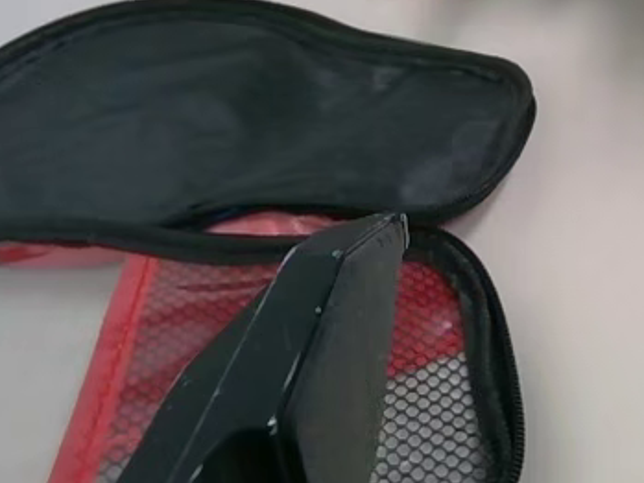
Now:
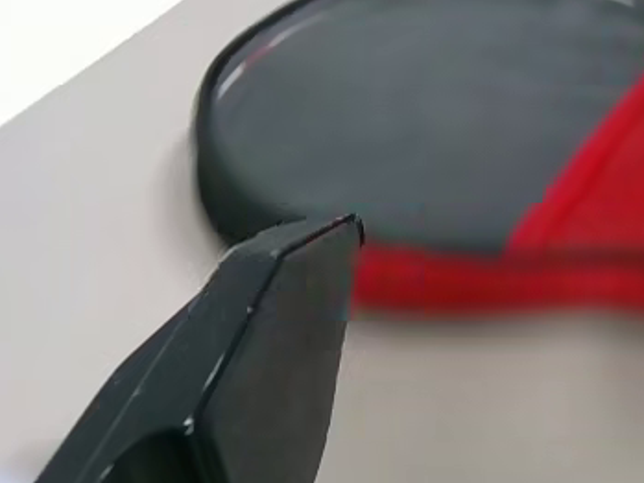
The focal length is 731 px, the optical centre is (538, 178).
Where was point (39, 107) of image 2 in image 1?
out of view
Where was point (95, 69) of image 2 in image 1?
out of view
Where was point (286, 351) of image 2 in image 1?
on the gripper
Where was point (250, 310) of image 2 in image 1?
on the gripper
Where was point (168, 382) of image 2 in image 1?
on the gripper
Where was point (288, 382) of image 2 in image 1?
on the gripper
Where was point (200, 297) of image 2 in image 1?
on the gripper
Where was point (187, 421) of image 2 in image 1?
on the gripper
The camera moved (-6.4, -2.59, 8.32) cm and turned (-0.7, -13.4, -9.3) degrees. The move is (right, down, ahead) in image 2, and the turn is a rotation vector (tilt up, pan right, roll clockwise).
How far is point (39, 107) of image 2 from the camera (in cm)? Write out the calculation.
Match in image 1: out of view, so can't triangulate
Depth ≈ 34.1 cm
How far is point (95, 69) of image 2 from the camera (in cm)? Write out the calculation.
Match in image 1: out of view, so can't triangulate
Depth ≈ 36.0 cm
